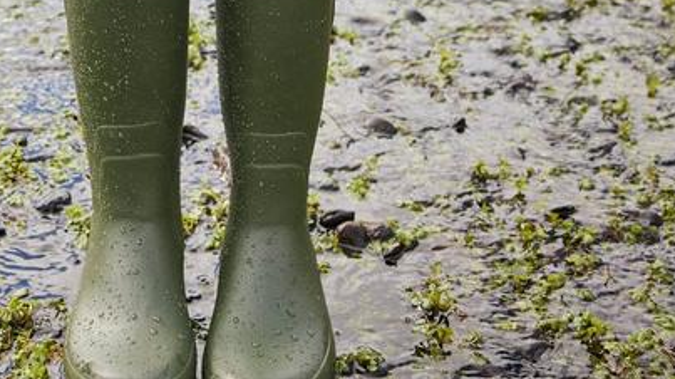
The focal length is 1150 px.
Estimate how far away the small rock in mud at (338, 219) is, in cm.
287.1
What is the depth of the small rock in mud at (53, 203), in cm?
291.8
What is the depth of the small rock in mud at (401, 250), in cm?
276.3
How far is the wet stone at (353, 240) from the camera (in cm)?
280.7
